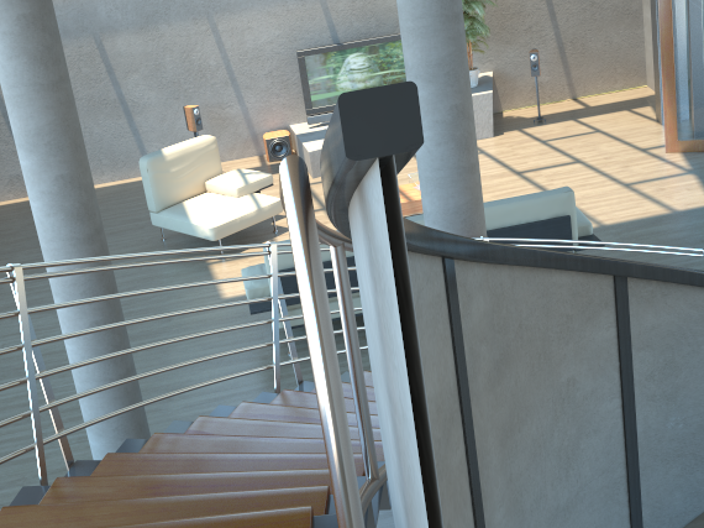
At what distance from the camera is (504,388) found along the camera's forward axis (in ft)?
14.8

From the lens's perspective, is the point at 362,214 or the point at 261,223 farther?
the point at 261,223

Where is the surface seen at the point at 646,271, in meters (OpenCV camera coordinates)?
(1.48, 0.04, 5.52)

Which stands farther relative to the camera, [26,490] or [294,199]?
[26,490]

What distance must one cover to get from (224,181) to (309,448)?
8373 mm

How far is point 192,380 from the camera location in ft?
29.3

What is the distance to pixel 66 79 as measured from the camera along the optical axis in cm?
615

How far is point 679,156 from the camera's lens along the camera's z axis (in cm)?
1251

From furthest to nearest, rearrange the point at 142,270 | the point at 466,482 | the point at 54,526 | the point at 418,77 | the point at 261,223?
1. the point at 261,223
2. the point at 142,270
3. the point at 418,77
4. the point at 466,482
5. the point at 54,526

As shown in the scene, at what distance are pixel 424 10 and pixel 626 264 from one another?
1933mm

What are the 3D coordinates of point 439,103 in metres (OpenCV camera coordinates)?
(0.51, -0.95, 6.44)

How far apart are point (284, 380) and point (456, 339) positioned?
16.3ft

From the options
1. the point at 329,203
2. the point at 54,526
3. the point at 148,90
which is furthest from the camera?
the point at 148,90

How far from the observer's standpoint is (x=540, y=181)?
1238 cm

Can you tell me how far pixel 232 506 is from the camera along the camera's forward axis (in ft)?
9.98

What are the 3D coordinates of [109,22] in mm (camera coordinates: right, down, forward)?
(-3173, -3150, 14170)

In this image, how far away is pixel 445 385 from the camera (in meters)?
3.75

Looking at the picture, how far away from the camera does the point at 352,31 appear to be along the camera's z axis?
14722mm

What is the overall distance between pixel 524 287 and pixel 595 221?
6573 millimetres

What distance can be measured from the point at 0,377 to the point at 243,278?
16.9 ft

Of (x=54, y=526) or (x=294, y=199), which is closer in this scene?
(x=294, y=199)

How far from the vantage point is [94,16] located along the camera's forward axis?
14.1 meters

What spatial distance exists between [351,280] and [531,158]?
195 inches
